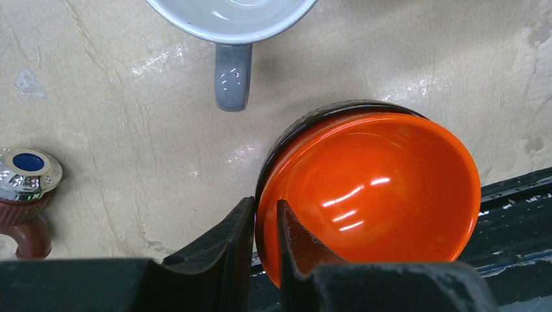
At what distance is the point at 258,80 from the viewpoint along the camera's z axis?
18.3 centimetres

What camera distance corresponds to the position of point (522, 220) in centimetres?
23.1

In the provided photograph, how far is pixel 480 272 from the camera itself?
247 mm

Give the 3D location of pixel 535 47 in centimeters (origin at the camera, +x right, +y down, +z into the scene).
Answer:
(16.6, -7.1, 18.0)

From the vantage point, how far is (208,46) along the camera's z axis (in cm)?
17.4

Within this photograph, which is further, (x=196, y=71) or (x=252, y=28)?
(x=196, y=71)

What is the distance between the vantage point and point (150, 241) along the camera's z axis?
0.23m

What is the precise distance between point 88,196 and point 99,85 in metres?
0.09

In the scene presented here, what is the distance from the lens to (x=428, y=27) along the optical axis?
17.4 centimetres

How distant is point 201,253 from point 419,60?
6.98 inches

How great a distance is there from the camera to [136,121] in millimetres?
191

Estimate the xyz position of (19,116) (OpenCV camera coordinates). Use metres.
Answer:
(-0.175, -0.027, 0.187)

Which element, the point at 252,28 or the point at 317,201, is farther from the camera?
the point at 317,201

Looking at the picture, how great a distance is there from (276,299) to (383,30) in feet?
0.78

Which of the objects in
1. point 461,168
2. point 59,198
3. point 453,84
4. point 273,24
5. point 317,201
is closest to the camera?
point 273,24

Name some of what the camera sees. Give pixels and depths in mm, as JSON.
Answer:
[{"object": "orange bowl", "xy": [371, 188], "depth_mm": 166}]

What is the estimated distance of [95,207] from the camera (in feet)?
0.71

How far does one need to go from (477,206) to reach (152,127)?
0.652 feet
